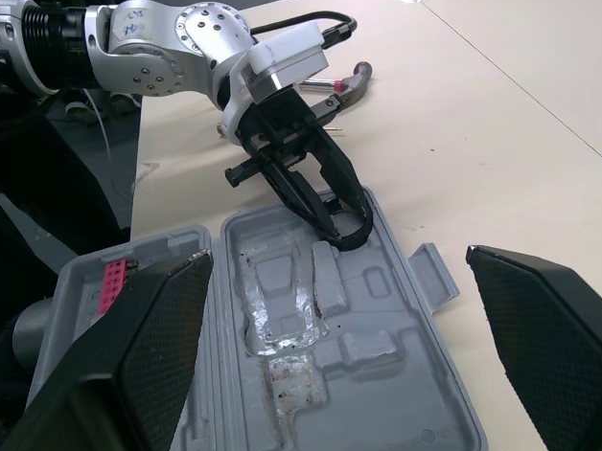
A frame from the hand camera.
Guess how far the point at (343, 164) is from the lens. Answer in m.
Looks like 0.273 m.
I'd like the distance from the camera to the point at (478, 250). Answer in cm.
9.6 cm from the camera.
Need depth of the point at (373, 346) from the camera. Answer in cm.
Close to 22.3 cm.
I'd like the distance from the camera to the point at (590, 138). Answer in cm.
Estimated at 32.6 cm.
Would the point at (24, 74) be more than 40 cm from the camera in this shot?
No
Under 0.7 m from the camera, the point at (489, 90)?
Yes
